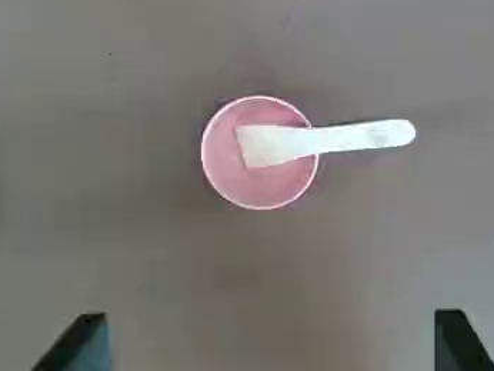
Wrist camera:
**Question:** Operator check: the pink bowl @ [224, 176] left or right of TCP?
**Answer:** left

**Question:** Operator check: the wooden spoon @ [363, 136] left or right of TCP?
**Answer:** right

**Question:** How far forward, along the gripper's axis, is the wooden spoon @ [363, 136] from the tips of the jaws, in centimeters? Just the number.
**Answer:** 37.2

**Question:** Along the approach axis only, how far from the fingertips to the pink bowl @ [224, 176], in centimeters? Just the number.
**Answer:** 42.8

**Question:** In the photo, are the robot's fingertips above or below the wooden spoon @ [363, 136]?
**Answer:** below

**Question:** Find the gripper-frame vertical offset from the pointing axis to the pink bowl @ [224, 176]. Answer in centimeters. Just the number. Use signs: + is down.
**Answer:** 5.3

